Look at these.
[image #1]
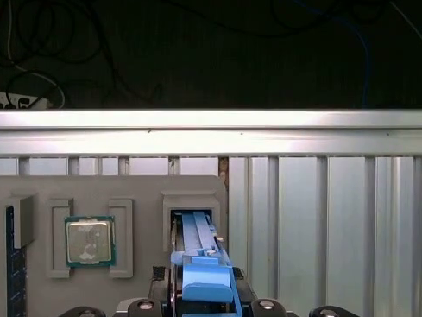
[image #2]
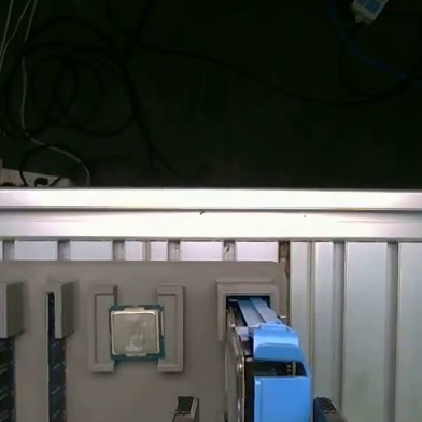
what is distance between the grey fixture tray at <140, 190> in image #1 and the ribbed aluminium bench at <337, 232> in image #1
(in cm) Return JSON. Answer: {"result_cm": 16.3}
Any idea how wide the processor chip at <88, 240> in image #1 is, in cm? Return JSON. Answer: {"result_cm": 3.6}
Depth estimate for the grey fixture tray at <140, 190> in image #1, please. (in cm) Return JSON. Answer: {"result_cm": 26.4}
